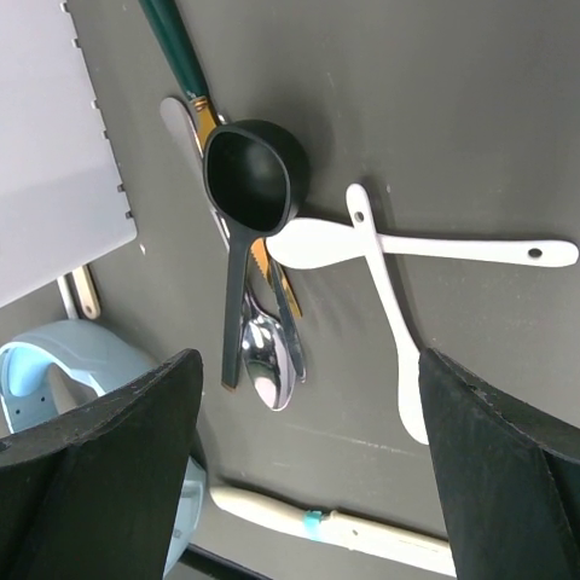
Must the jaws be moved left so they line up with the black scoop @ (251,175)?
Yes.
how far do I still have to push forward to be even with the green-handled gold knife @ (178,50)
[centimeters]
13.5
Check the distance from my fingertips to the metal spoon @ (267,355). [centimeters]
11.1
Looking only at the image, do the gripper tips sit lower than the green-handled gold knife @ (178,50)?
Yes.
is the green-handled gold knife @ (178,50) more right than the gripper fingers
No.
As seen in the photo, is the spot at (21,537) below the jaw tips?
Yes.
